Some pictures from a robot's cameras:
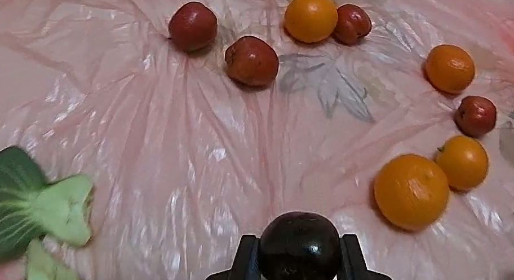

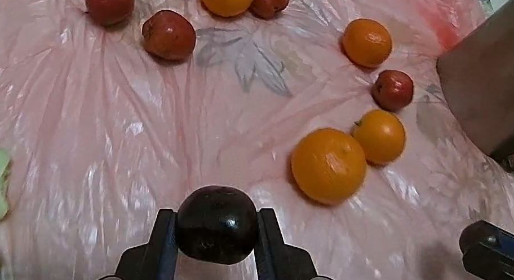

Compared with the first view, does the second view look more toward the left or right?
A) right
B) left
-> A
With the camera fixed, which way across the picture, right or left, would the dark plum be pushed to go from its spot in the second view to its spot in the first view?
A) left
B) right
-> B
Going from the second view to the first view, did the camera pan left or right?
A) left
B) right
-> A
